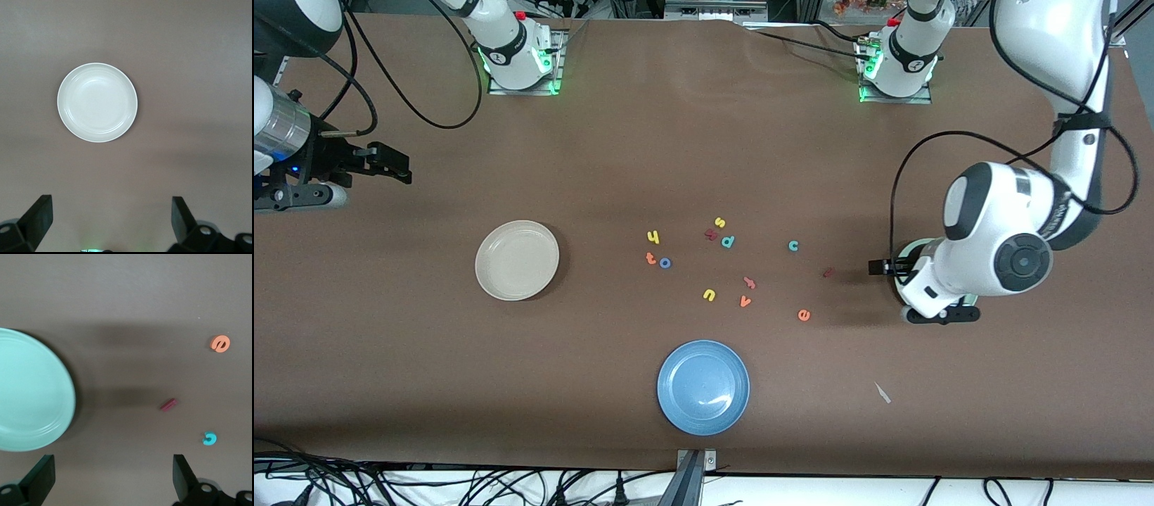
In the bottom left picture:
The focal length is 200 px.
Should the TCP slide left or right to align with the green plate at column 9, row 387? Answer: In the photo, the green plate at column 9, row 387 is found to the left of the gripper.
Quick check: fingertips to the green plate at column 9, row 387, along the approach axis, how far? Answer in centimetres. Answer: The green plate at column 9, row 387 lies ahead of the gripper tips, along the gripper axis, by 15.3 centimetres.
